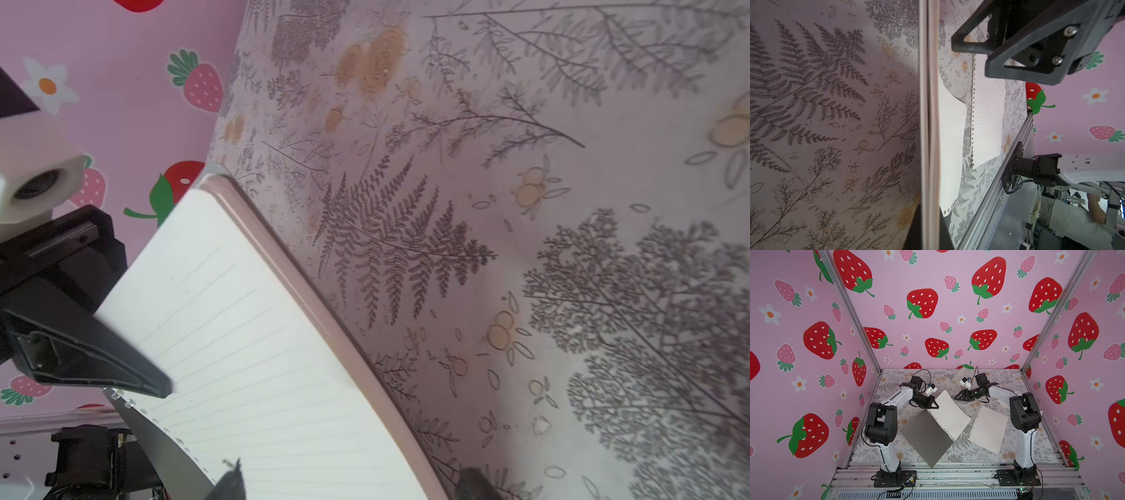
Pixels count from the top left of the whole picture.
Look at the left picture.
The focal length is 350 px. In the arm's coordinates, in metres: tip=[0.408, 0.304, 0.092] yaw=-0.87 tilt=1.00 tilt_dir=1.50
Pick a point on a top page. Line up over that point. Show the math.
Top page: pixel (315, 400)
Going straight down, the gripper lands at: (496, 442)
Error right in the picture ~ -0.026 m
Error up in the picture ~ 0.021 m
Picture right, in the arm's axes = (cos(yaw), sin(yaw)) = (cos(-0.87), sin(-0.87)) = (0.645, -0.764)
Picture up, in the arm's axes = (-sin(yaw), cos(yaw)) = (0.764, 0.645)
Move = error right * picture right + error up * picture up = -0.026 * (0.645, -0.764) + 0.021 * (0.764, 0.645) = (-0.001, 0.033) m
New position = tip + move = (0.408, 0.304) + (-0.001, 0.033) = (0.407, 0.337) m
Distance to move = sqrt((-0.001)**2 + 0.033**2) = 0.033 m
Lined up before moving (within 0.02 m)? 0.033 >= 0.02, so no
